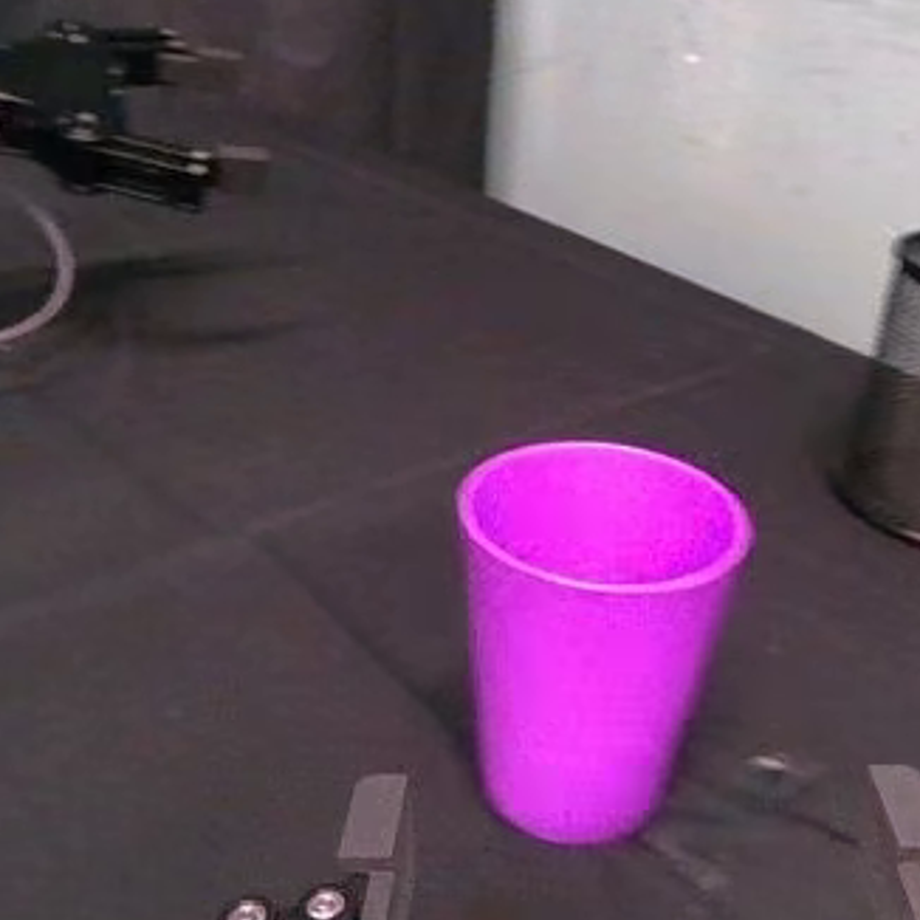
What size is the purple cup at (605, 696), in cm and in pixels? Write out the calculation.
Actual size ≈ 9.6 cm
Edges: (605, 444), (605, 839)
Size in pixels = 839 - 444 = 395 px
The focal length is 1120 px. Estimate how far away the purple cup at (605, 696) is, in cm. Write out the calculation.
Depth = focal length * actual size / size in pixels = 1120 * 9.6 / 395 = 27.2 cm
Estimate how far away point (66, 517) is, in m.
0.371
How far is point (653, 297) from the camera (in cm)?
61.6
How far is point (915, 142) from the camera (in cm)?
81.0
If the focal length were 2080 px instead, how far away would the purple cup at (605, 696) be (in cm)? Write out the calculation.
Depth = focal length * actual size / size in pixels = 2080 * 9.6 / 395 = 50.6 cm
